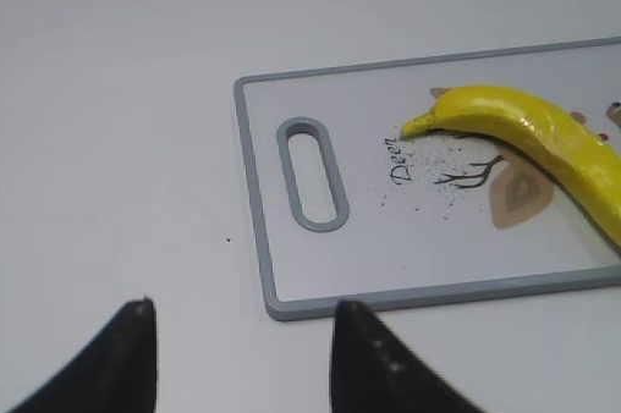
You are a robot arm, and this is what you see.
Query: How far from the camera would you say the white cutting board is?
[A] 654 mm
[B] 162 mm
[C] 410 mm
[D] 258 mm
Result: C
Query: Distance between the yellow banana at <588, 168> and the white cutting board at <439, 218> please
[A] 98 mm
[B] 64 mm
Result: A
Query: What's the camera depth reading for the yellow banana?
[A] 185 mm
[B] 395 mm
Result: B
